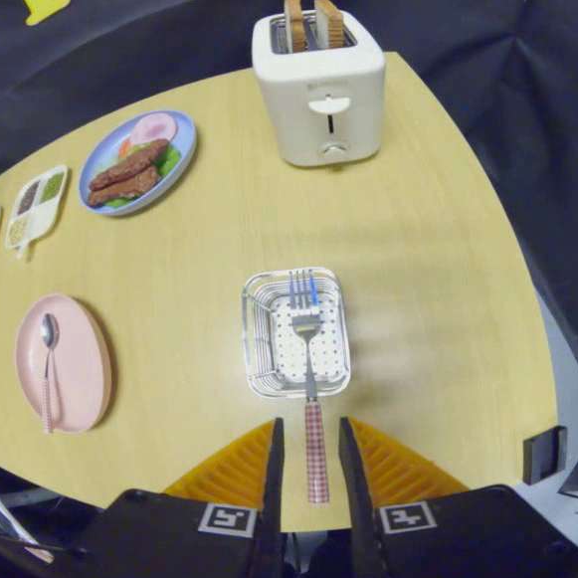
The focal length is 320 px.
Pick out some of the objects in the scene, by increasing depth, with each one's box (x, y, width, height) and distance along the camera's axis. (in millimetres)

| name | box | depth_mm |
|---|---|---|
| white toaster | [252, 11, 134, 155] | 249 |
| silver wire basket | [242, 268, 108, 131] | 298 |
| pink plate | [15, 293, 96, 140] | 313 |
| brown grilled meat | [88, 165, 72, 42] | 346 |
| brown grilled meat | [89, 138, 80, 53] | 352 |
| blue plate | [76, 110, 121, 106] | 390 |

